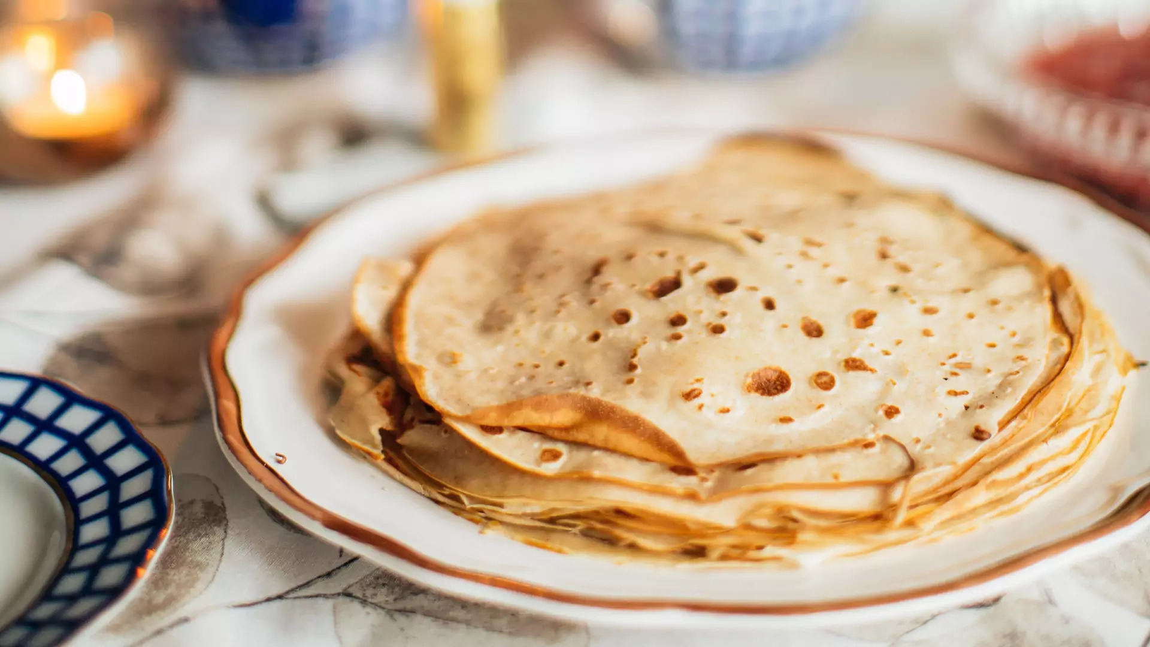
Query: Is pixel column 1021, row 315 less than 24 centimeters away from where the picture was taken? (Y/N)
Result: N.
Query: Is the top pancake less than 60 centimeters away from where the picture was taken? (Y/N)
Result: Y.
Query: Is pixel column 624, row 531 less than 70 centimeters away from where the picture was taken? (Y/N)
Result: Y.
